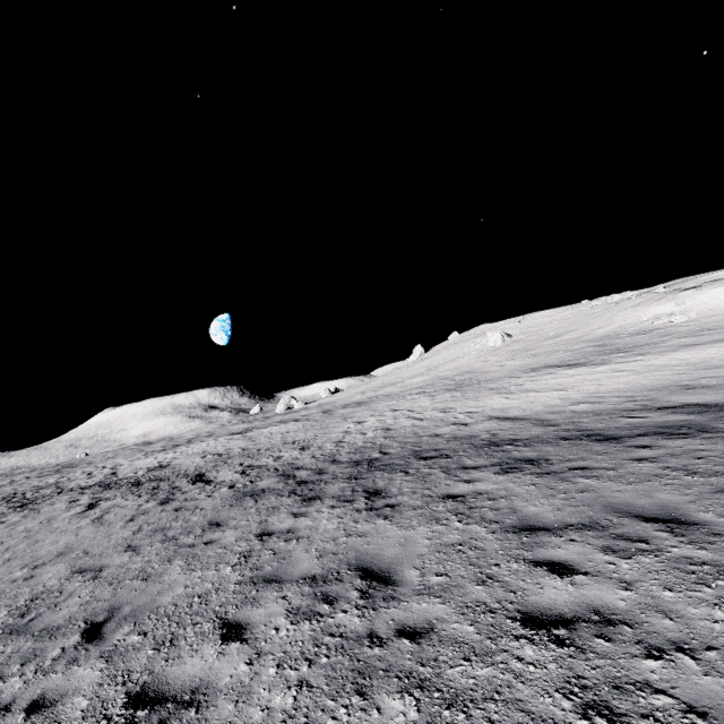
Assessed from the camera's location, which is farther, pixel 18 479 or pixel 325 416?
pixel 18 479

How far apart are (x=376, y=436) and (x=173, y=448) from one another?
102ft

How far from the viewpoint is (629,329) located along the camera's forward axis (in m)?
32.6

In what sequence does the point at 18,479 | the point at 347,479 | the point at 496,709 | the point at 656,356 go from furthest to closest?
the point at 18,479, the point at 656,356, the point at 347,479, the point at 496,709

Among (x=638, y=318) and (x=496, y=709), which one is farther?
(x=638, y=318)

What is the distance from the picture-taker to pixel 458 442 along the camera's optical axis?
516 inches

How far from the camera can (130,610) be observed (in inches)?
222

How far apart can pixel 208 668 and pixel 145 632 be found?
161 centimetres

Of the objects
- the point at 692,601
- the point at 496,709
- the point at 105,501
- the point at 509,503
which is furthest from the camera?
the point at 105,501

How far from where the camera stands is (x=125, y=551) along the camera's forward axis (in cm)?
858

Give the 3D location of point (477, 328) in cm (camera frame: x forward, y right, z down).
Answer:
(7225, 2314, -666)

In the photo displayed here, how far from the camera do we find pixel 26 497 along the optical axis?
24.3 meters

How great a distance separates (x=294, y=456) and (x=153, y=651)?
13.4m

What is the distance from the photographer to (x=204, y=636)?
4562mm

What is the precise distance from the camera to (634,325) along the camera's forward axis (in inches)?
1308

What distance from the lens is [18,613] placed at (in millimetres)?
6344

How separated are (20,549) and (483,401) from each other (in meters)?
20.6

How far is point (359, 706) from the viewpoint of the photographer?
3.10 metres

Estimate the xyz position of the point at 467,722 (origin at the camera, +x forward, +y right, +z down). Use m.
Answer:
(2.77, 0.81, 2.76)

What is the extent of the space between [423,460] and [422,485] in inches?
102

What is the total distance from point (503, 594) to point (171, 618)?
4566 millimetres

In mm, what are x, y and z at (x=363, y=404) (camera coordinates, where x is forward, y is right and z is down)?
(37156, 174, 4354)

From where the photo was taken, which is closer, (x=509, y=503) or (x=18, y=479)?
(x=509, y=503)
